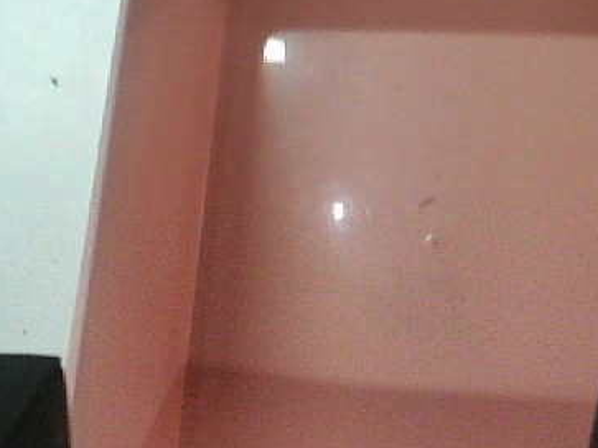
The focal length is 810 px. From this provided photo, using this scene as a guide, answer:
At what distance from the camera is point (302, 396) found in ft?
1.110

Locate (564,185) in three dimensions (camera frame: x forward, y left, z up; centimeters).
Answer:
(34.7, -11.3, 1.7)

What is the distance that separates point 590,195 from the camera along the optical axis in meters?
0.344

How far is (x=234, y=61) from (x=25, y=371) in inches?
11.58

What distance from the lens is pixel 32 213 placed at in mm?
372

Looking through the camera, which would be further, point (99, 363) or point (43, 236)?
point (43, 236)

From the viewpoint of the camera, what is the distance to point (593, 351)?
32.7cm

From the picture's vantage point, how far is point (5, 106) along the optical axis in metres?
0.391

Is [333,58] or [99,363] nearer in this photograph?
[99,363]

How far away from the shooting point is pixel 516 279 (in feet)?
1.111

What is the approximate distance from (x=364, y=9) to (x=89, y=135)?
14.1cm

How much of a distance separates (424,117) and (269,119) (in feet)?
0.231

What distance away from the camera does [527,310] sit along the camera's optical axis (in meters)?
0.334

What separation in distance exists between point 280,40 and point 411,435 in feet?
0.622

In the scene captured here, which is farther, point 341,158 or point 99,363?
point 341,158

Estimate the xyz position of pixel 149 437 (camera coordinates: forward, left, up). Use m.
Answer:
(0.310, 0.057, -0.081)

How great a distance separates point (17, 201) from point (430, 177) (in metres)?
0.187

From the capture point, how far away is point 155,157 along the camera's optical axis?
0.311 metres

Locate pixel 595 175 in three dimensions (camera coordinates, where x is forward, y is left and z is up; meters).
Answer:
(0.346, -0.127, 0.021)

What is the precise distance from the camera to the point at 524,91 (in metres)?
0.362

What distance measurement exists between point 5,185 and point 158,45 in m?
0.119
